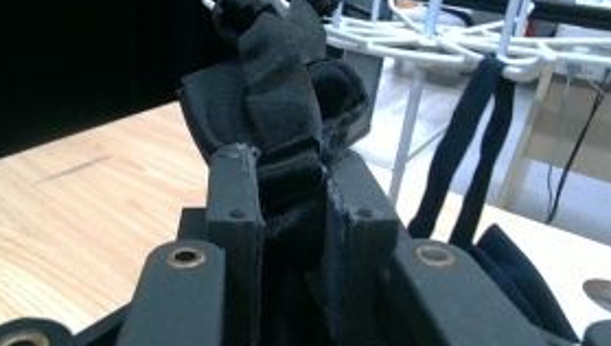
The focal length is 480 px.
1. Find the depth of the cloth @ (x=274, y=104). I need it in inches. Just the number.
4.1
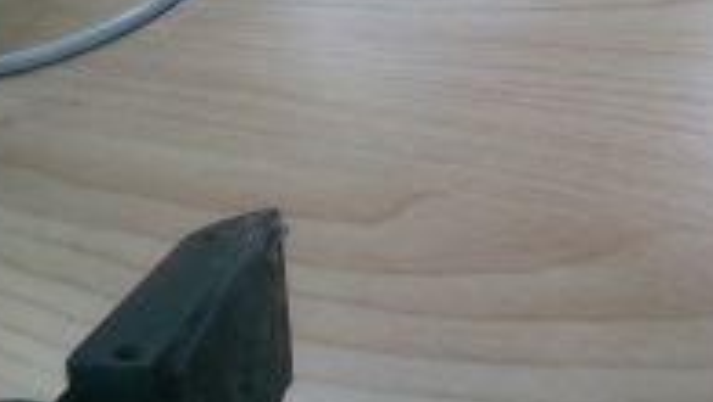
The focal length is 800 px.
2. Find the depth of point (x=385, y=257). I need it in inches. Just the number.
7.2
